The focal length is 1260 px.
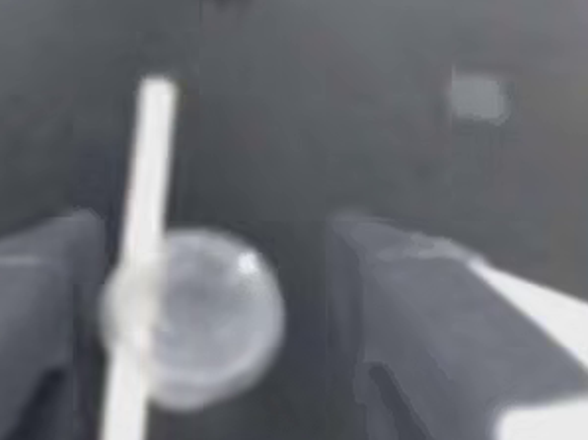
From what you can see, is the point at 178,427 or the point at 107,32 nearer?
the point at 178,427

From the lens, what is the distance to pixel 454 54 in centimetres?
42.0

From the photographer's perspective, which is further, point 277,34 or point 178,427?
point 277,34

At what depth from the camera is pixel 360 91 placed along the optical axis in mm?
404

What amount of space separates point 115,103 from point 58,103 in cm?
1.8

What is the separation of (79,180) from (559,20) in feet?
0.582

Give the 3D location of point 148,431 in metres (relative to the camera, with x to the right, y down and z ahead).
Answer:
(-0.038, 0.055, 0.331)

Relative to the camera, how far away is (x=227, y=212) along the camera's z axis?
371 mm

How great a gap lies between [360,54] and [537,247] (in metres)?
0.087

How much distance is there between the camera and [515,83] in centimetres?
41.7

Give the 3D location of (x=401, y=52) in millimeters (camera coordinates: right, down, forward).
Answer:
(35, -55, 416)

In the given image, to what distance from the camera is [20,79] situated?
38.5 cm

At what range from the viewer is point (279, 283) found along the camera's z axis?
36.0 centimetres

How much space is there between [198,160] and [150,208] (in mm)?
23

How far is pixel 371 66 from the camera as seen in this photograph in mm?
411

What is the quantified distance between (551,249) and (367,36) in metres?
0.094

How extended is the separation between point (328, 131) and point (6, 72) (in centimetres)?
10.2

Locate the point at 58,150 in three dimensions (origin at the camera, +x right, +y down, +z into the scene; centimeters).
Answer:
(-7.0, -2.1, 37.4)

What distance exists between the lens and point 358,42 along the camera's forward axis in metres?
0.416

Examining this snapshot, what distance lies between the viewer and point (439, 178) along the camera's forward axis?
39.1cm
